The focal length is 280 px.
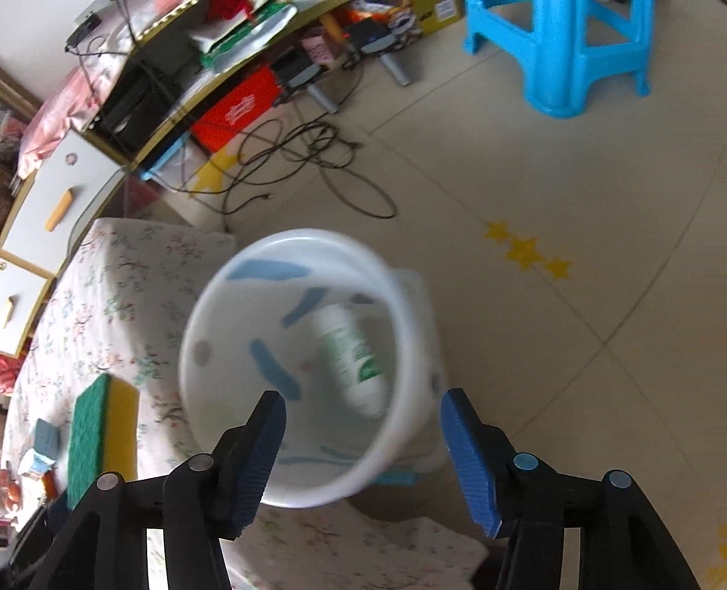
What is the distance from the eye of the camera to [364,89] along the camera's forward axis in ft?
2.092

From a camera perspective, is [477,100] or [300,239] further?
[477,100]

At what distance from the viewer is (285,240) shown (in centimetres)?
22.5

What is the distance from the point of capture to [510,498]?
6.0cm

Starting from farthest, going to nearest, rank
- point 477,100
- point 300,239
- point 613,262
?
point 477,100
point 613,262
point 300,239

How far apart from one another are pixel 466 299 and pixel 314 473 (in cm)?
33.1

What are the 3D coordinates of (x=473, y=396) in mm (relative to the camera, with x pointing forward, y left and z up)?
(408, -150, -124)

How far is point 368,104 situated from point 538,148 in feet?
1.249

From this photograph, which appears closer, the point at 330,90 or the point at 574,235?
the point at 574,235

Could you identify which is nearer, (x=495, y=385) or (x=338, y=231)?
(x=495, y=385)

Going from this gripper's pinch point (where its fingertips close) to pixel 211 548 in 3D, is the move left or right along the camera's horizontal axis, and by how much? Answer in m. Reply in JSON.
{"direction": "left", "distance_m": 0.032}

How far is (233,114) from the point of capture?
0.675 metres

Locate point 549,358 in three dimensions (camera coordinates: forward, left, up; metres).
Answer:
(0.388, -0.258, -0.072)

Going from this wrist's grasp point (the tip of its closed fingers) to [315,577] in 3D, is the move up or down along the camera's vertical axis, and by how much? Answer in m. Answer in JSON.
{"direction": "down", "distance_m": 0.152}

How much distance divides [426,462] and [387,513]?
0.165m

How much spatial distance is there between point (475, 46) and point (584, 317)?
70.3 centimetres

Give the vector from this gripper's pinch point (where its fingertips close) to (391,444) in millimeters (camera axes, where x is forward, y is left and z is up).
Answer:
(44, -15, -44)

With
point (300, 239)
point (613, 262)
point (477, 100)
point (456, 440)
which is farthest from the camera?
point (477, 100)

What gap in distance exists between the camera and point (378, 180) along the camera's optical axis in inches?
21.55

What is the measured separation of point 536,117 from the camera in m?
0.491

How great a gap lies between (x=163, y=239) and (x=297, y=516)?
14.79 inches

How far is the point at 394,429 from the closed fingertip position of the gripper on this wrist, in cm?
5.9

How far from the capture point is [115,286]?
0.875ft

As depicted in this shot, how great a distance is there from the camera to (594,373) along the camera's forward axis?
0.360 metres

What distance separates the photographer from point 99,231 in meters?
0.308

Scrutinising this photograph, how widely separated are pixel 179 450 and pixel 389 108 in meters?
0.699

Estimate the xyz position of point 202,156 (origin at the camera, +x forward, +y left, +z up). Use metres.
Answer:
(0.708, 0.433, 0.401)
